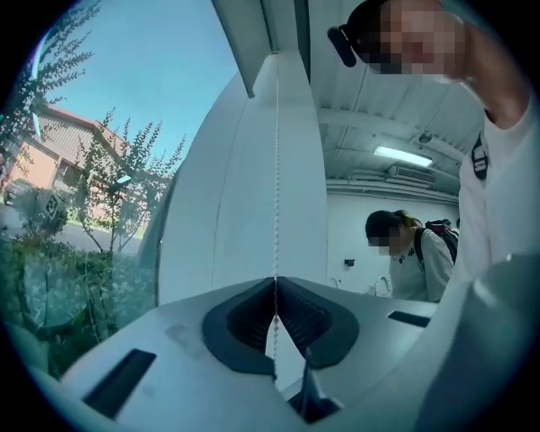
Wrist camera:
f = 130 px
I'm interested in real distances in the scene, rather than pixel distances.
The direct distance between the point at (x=351, y=195) and the point at (x=240, y=299) works out to 3.09m.
The distance of the point at (x=383, y=257) from the point at (x=316, y=151) is about 2.99m.
In this image, the depth of the point at (x=364, y=271) is roughly 2.04m.
The point at (x=321, y=191) lies at roughly 0.22m from the camera.
Checking the point at (x=316, y=151) against the point at (x=333, y=236), the one with less depth is the point at (x=316, y=151).
In camera coordinates, the point at (x=351, y=195) has a depth of 2.54m.
Ranking the point at (x=240, y=299) and the point at (x=383, y=257) by depth, the farther comes out as the point at (x=383, y=257).
